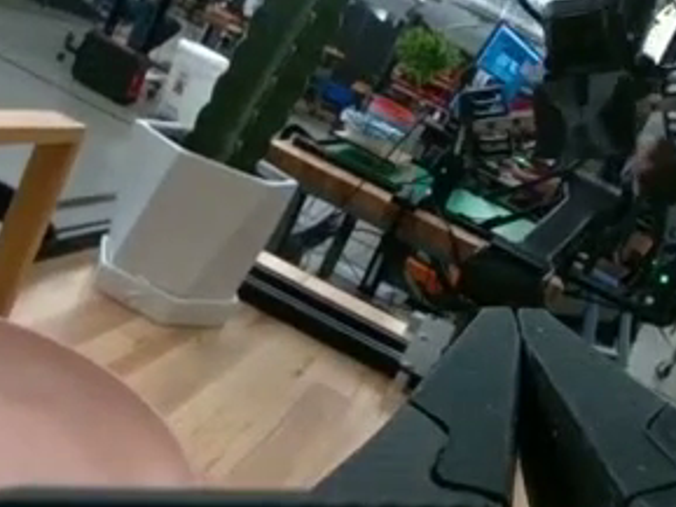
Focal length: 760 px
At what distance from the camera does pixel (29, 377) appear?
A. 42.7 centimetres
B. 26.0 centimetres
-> A
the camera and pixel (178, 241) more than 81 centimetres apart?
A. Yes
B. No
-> B
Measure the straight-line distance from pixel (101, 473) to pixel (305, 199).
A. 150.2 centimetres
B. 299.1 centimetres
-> A
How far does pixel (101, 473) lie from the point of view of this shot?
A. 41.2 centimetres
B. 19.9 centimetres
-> A
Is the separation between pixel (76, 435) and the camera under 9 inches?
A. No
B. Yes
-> A
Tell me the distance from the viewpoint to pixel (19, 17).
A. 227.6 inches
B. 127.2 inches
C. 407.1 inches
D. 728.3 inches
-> A
